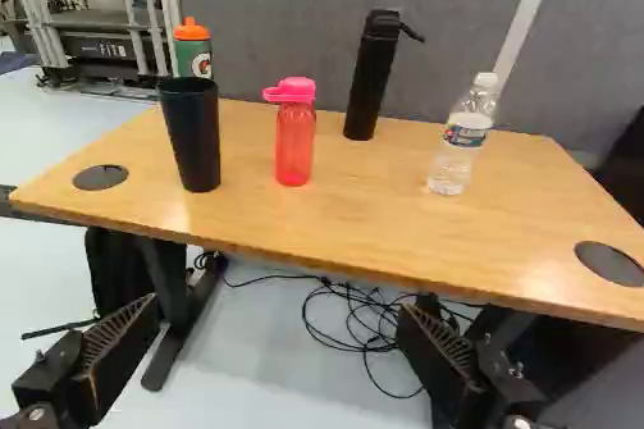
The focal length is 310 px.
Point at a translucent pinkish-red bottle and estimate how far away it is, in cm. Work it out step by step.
Position in the image: (295, 145)
Edges: (288, 77), (288, 186)
Apparent size = 186 - 77 = 109 px
Actual size ~ 17.5 cm
Distance = focal length * actual size / apparent size = 310 * 17.5 / 109 = 49.8 cm
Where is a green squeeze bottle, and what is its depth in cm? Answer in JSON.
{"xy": [192, 55], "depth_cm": 62.5}
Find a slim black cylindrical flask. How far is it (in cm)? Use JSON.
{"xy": [370, 82], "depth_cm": 64.1}
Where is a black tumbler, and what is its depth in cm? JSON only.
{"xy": [192, 136], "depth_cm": 46.2}
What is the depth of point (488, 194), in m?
0.565
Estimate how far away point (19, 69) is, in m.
3.729
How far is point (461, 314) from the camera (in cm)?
111.2
